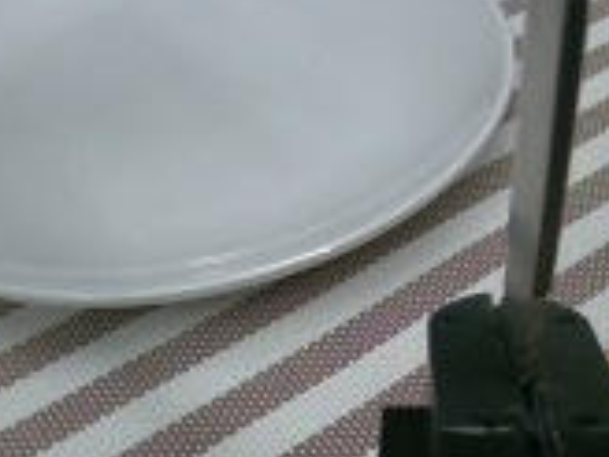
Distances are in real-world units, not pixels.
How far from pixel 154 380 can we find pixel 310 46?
137 millimetres

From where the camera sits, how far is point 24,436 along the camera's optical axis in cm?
19.0

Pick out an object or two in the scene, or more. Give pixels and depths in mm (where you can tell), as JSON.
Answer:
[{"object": "knife", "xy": [551, 105]}, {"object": "plate", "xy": [187, 91], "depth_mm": 274}]

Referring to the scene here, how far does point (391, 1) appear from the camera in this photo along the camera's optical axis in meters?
0.288

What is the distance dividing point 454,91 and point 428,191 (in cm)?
5.5

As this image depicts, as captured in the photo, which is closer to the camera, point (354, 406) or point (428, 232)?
point (354, 406)

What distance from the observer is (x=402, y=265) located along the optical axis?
0.696 feet

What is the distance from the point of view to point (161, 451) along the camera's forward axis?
0.596 ft

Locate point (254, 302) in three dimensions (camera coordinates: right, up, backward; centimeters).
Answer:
(-1.2, -1.9, -21.0)

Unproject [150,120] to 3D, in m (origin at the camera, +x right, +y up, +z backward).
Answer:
(-0.046, 0.032, -0.264)

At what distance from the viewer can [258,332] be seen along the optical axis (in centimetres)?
20.2

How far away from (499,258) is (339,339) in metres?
0.049

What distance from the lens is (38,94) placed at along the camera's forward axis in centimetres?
28.2

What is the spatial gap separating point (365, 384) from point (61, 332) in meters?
0.079

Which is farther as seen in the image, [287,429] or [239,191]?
[239,191]

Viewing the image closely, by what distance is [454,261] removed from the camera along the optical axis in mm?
211

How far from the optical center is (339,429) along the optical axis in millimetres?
178

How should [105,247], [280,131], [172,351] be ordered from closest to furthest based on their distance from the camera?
1. [172,351]
2. [105,247]
3. [280,131]
